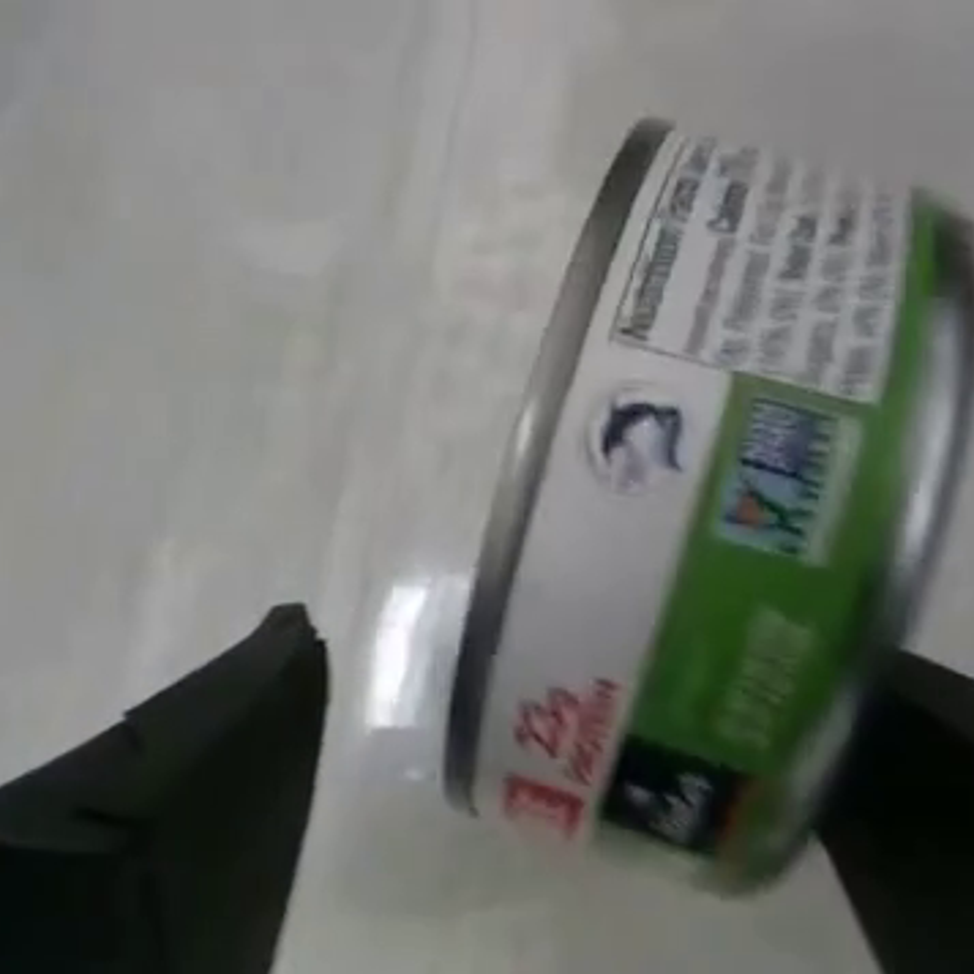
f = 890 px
What's the planar correction from the current tool axis to the green-and-white-labelled tin at (x=732, y=519) in centimeters? -> 1.1 cm right, 3.0 cm up
